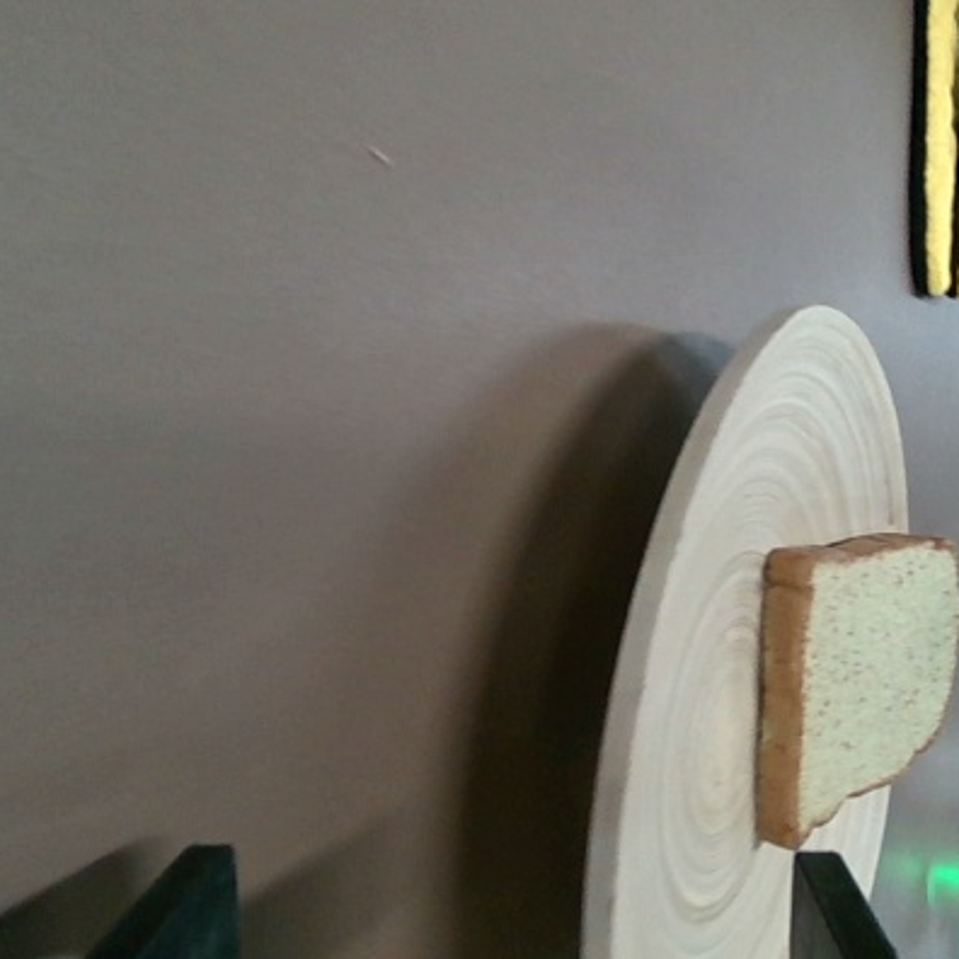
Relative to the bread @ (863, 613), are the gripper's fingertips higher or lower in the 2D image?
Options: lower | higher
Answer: lower
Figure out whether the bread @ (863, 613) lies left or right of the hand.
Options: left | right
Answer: right
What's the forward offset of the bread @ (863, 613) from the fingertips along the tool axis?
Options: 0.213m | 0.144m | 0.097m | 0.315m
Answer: 0.213m
